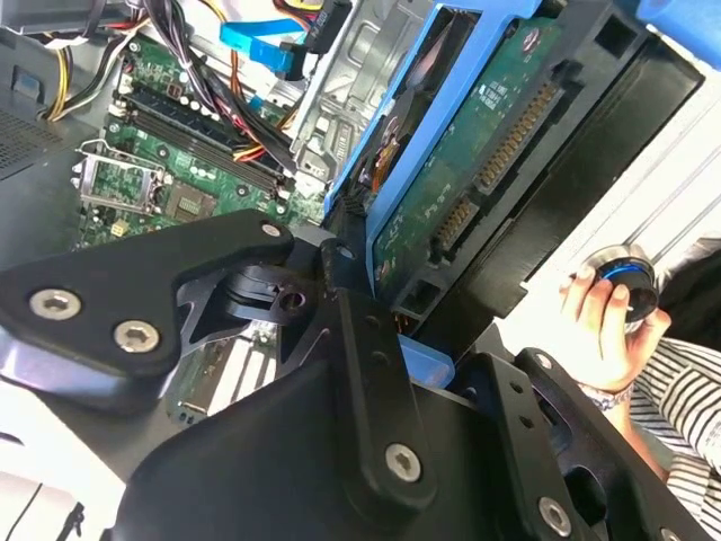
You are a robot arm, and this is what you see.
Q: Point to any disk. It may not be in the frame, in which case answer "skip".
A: (x=473, y=169)
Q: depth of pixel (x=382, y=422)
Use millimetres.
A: ~67 millimetres
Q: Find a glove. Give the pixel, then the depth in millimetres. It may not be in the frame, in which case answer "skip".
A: skip
